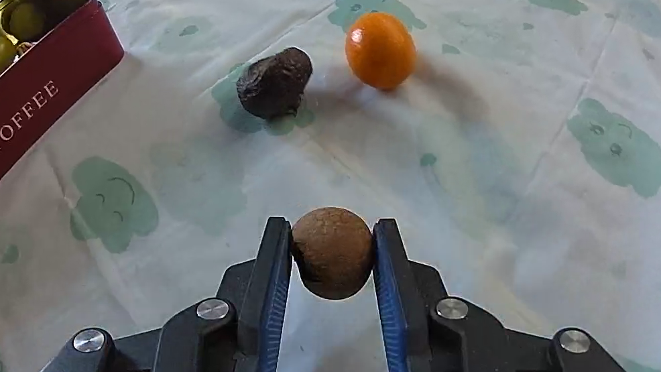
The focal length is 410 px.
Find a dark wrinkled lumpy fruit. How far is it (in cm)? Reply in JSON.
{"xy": [275, 83], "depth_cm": 18.7}
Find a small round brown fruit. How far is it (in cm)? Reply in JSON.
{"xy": [334, 261], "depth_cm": 10.5}
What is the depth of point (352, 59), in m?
0.203
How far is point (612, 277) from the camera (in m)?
0.126
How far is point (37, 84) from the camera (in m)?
0.210
